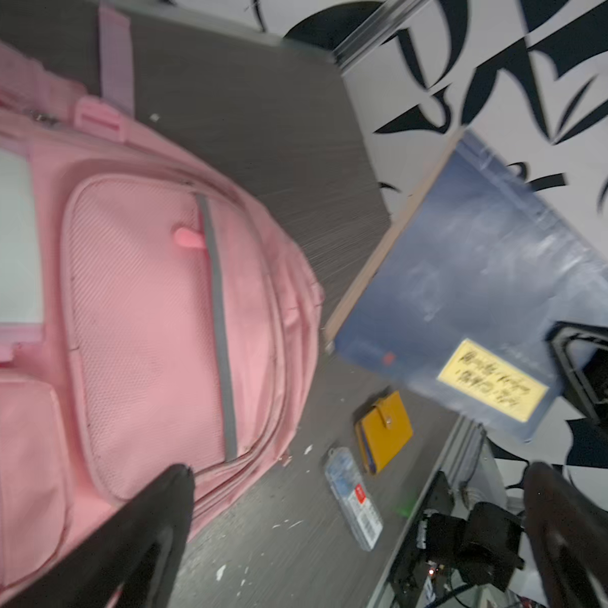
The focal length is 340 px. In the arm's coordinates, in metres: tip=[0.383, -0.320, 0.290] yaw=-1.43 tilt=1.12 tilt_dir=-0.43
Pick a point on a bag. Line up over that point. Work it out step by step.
Bag: pixel (90, 298)
Going straight down, the gripper lands at: (114, 463)
Gap right in the image ≈ -0.037 m
Gap up in the image ≈ 0.096 m
Image right, in the arm's axes = (cos(yaw), sin(yaw)) = (cos(-1.43), sin(-1.43)) = (0.140, -0.990)
Image up, in the arm's axes = (-sin(yaw), cos(yaw)) = (0.990, 0.140)
Move = gap right × image right + gap up × image up = -0.037 × (0.140, -0.990) + 0.096 × (0.990, 0.140) = (0.090, 0.050) m
Target = tip + move = (0.383, -0.320) + (0.090, 0.050) = (0.473, -0.270) m
Distance to move = √(0.090² + 0.050²) = 0.103 m
Already lined up (within 0.02 m)? 0.103 ≥ 0.02, so no
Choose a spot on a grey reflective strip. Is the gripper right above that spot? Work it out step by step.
Grey reflective strip: pixel (201, 199)
Going straight down, the gripper lands at: (114, 463)
Gap right in the image ≈ 0.016 m
Gap up in the image ≈ 0.192 m
Image right, in the arm's axes = (cos(yaw), sin(yaw)) = (cos(-1.43), sin(-1.43)) = (0.140, -0.990)
Image up, in the arm's axes = (-sin(yaw), cos(yaw)) = (0.990, 0.140)
Move = gap right × image right + gap up × image up = 0.016 × (0.140, -0.990) + 0.192 × (0.990, 0.140) = (0.192, 0.011) m
Target = tip + move = (0.383, -0.320) + (0.192, 0.011) = (0.575, -0.309) m
Distance to move = √(0.192² + 0.011²) = 0.192 m
Lined up (within 0.02 m)? 0.192 ≥ 0.02, so no
